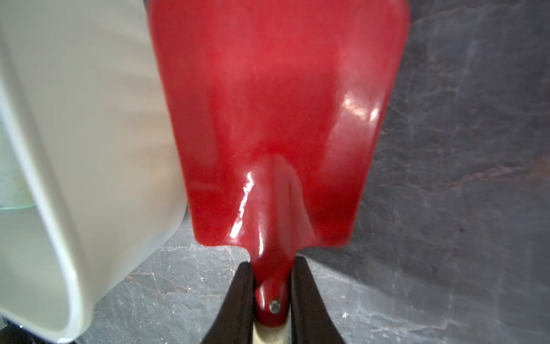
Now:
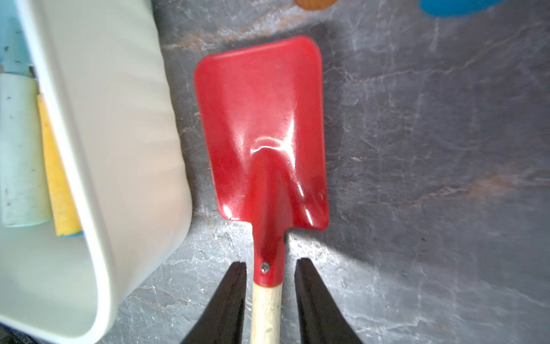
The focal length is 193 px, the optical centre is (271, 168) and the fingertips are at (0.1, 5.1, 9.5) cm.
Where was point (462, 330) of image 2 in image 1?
[503, 337]
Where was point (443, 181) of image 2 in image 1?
[495, 157]
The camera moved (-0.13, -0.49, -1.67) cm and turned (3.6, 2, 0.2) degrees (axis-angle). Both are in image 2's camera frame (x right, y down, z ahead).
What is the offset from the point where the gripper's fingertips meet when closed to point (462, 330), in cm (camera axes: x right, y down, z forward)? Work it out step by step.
Match in image 1: (503, 337)
Lens distortion: small
Without the rotation = (503, 337) rotated by (-3.6, -2, -0.2) degrees = (500, 351)
Shift in x = 500 - 462 = 38 px
Pixels from centre = 500 - 271 = 229 px
Depth = (focal length * move right - pixels from centre * move ahead) / shift = (193 * (-0.13) - 229 * (-1.67)) / 38 = (-25.09 - (-382.43)) / 38 = 357.34 / 38 = 9.4 cm
Right of the camera: about 9.4 cm
Down from the camera: about 7.4 cm
From the fingertips = (right, down, depth) - fingertips = (9.4, 7.4, 9.4) - (0.1, 5.1, 9.5) = (9.3, 2.3, -0.1) cm
Between the fingers? no
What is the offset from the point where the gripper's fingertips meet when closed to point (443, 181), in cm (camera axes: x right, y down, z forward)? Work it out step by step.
Match in image 1: (495, 157)
Lens distortion: small
Without the rotation = (495, 157) rotated by (-3.6, -2, -0.2) degrees = (479, 169)
Shift in x = 479 - 443 = 36 px
Pixels from centre = 479 - 271 = 208 px
Depth = (focal length * move right - pixels from centre * move ahead) / shift = (193 * (-0.13) - 208 * (-1.67)) / 36 = (-25.09 - (-347.36)) / 36 = 322.27 / 36 = 9.0 cm
Right of the camera = (x - centre x) * depth / focal length = (443 - 271) * 9.0 / 193 = 8.0 cm
Down from the camera = (y - centre y) * depth / focal length = (181 - 168) * 9.0 / 193 = 0.6 cm
From the fingertips = (right, down, depth) - fingertips = (8.0, 0.6, 9.0) - (0.1, 5.1, 9.5) = (7.9, -4.5, -0.5) cm
Between the fingers? no
